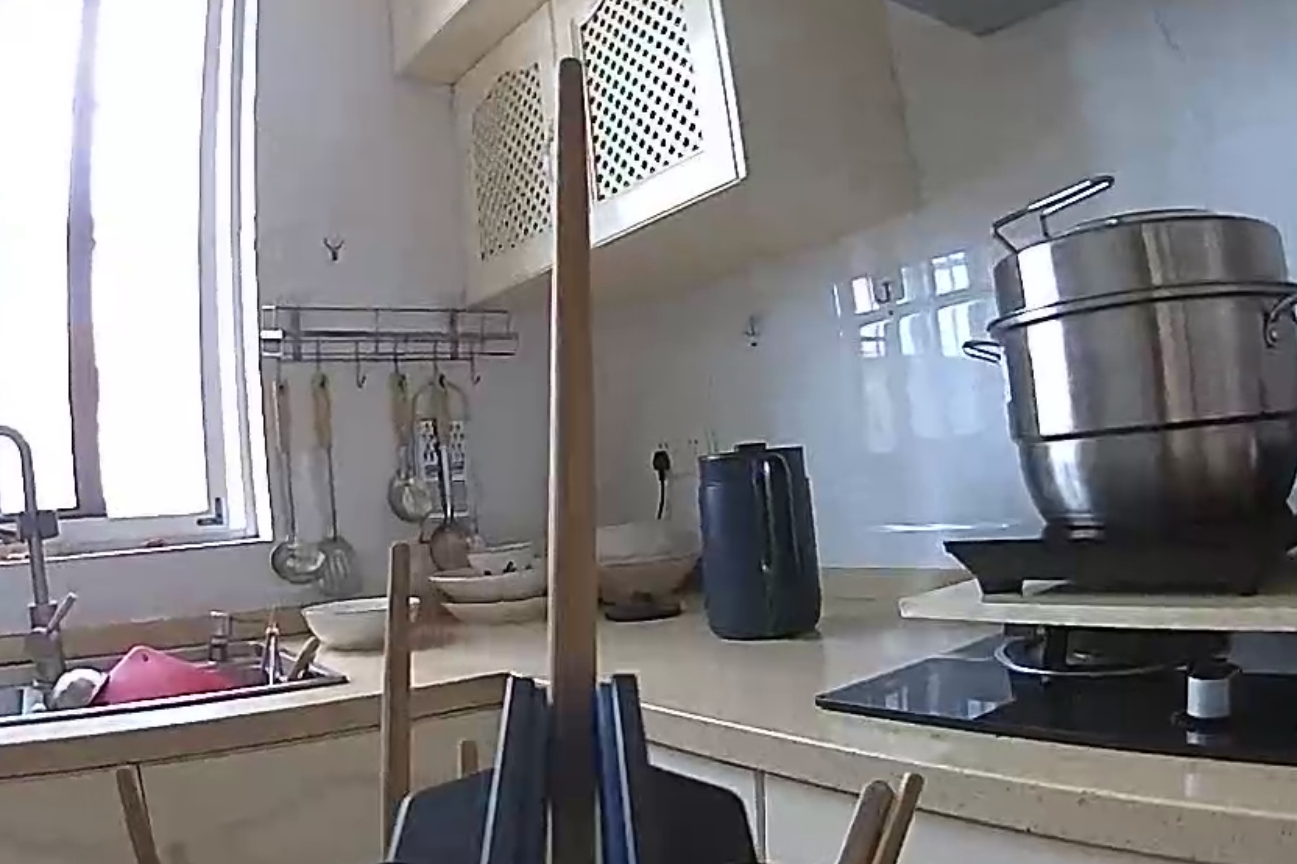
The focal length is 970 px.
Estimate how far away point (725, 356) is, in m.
1.574
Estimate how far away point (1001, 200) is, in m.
1.101
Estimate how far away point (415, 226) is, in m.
1.634
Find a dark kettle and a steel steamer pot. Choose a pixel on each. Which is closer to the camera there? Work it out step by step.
Dark kettle: pixel (752, 495), depth ≈ 109.3 cm
Steel steamer pot: pixel (1151, 332), depth ≈ 61.5 cm
Compare the depths: 61.5 < 109.3
Answer: steel steamer pot
